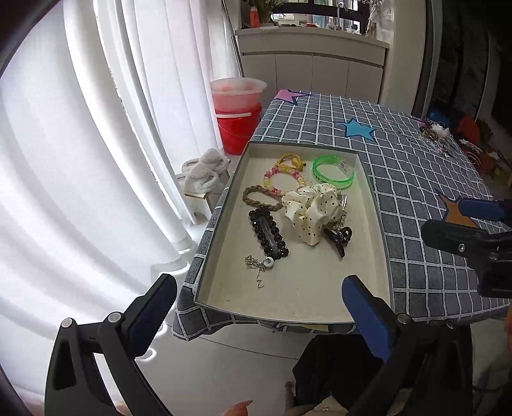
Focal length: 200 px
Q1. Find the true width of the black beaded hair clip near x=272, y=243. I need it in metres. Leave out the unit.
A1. 0.029

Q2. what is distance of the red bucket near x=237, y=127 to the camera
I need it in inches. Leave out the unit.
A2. 44.7

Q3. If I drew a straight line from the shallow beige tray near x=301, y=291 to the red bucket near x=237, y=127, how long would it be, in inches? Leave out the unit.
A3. 45.0

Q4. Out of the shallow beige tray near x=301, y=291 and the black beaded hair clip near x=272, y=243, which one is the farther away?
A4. black beaded hair clip

